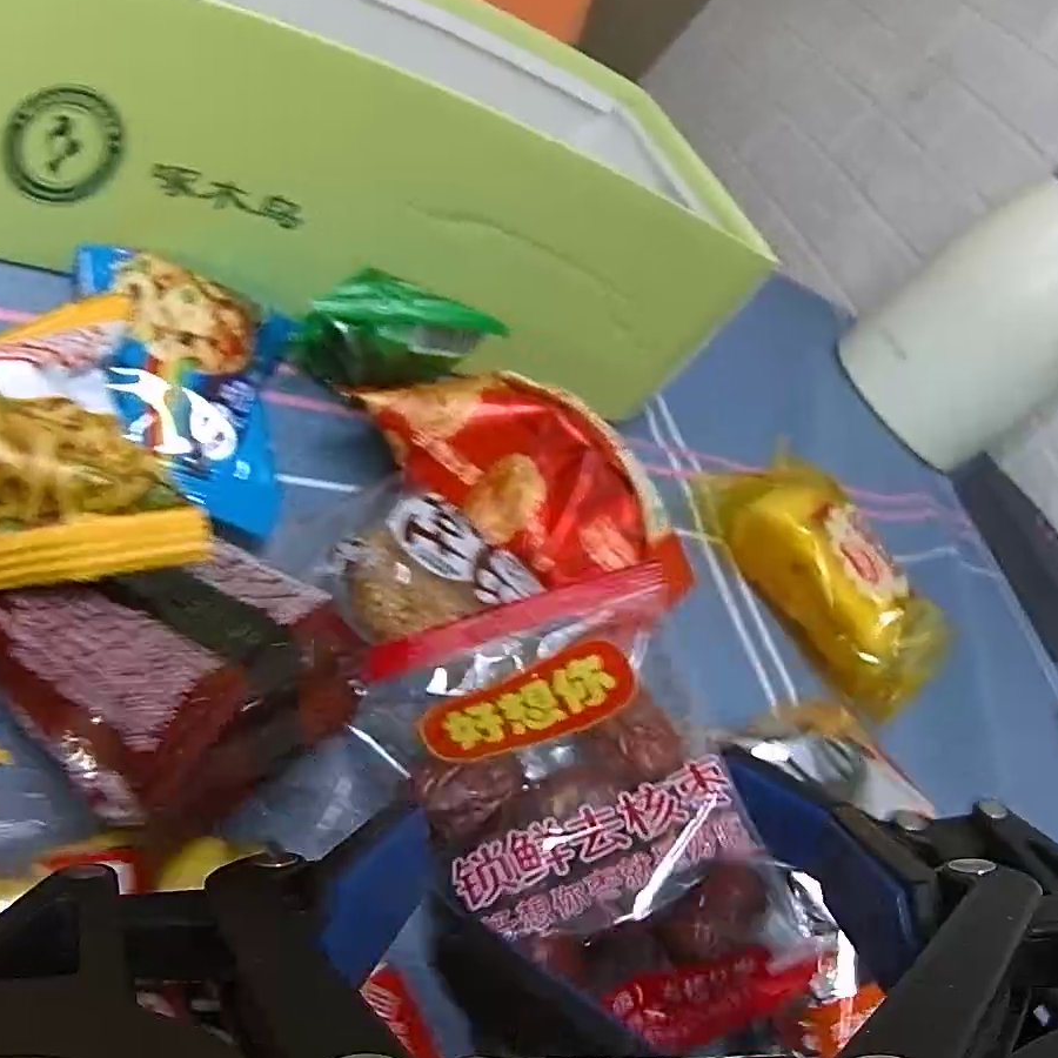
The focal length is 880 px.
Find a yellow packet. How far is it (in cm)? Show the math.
Pixel: (839, 574)
Opposite edges: (744, 473), (920, 692)
Span in pixels = sqrt((920 - 744)**2 + (692 - 473)**2) = 281 px
Physical span ~ 10.6 cm
Distance from the camera = focal length * physical span / span in pixels = 880 * 10.6 / 281 = 33.2 cm
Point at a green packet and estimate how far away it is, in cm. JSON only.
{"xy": [393, 327], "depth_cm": 22.3}
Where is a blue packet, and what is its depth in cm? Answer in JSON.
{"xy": [205, 374], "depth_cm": 18.0}
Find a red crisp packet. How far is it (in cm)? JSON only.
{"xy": [522, 468], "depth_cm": 22.9}
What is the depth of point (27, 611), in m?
0.11
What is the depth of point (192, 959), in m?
0.08
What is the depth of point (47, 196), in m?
0.17
